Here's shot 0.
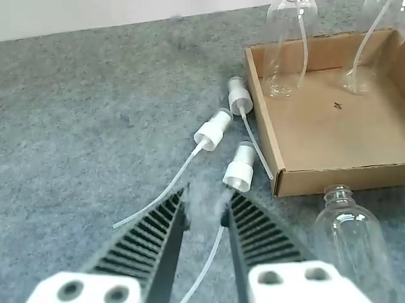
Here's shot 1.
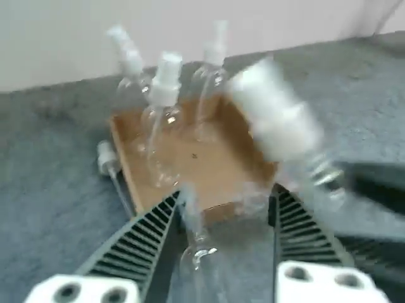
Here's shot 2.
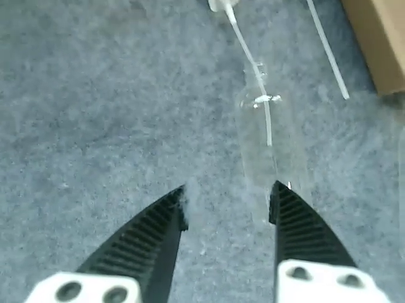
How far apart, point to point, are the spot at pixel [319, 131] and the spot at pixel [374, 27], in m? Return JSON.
{"value_m": 0.074}
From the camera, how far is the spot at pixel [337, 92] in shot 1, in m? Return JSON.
{"value_m": 0.444}
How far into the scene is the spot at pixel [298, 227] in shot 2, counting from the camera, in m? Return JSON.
{"value_m": 0.098}
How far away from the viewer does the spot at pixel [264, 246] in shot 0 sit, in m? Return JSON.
{"value_m": 0.092}
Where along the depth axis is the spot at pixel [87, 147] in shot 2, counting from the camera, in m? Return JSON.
{"value_m": 0.246}
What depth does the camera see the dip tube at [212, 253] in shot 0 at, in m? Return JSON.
{"value_m": 0.216}
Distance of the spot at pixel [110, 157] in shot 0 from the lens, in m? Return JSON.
{"value_m": 0.279}
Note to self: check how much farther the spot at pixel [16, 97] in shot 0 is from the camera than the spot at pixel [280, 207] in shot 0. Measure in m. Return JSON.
{"value_m": 0.114}
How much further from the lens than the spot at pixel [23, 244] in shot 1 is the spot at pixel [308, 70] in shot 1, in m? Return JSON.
{"value_m": 0.235}
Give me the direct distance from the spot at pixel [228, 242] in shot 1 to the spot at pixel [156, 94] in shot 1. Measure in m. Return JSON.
{"value_m": 0.152}
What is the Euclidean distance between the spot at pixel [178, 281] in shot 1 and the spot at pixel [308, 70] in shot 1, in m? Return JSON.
{"value_m": 0.401}
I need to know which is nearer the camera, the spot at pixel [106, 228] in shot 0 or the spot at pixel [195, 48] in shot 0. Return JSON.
{"value": "spot at pixel [106, 228] in shot 0"}
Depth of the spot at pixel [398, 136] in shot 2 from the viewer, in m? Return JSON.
{"value_m": 0.203}
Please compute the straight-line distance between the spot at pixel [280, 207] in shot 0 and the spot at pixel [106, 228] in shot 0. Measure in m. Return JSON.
{"value_m": 0.144}
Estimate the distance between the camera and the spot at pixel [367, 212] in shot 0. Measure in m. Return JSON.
{"value_m": 0.222}
